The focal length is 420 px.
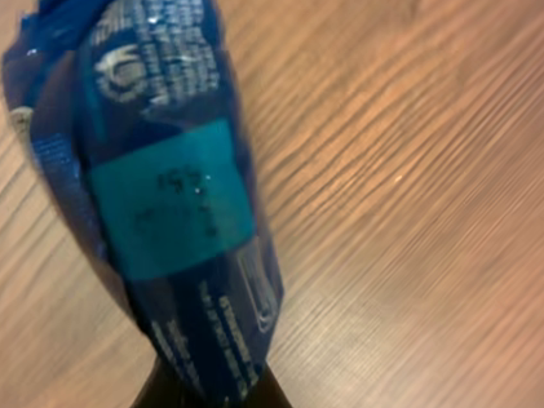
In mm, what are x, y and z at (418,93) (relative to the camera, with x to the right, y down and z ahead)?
(86, -66, 264)

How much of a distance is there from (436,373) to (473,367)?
0.094 ft

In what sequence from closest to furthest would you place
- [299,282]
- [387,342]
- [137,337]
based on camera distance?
[137,337]
[299,282]
[387,342]

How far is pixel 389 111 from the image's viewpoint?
0.26 m

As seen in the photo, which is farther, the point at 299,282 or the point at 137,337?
the point at 299,282

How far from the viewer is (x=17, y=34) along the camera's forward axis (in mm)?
193

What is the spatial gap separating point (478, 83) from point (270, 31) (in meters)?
0.14

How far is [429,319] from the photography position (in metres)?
0.29

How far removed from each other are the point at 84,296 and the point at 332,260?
0.483 ft

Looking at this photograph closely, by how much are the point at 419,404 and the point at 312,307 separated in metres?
0.11

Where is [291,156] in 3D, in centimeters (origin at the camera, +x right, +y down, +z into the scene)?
(1.0, -2.7, 24.6)

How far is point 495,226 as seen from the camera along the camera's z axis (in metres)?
0.29

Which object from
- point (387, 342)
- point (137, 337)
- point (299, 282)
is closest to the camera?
point (137, 337)

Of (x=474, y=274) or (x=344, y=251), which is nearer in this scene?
(x=344, y=251)

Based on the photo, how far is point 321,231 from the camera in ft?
0.85

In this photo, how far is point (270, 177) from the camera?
24.4 cm

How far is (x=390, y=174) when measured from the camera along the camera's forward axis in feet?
0.87

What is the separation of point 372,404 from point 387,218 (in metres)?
0.12

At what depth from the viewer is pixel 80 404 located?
0.23 metres

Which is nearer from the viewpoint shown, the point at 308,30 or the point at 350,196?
the point at 308,30

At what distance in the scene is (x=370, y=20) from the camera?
9.79 inches

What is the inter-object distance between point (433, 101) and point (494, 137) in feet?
0.16

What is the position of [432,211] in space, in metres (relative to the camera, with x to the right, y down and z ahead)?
(0.099, 0.004, 0.279)
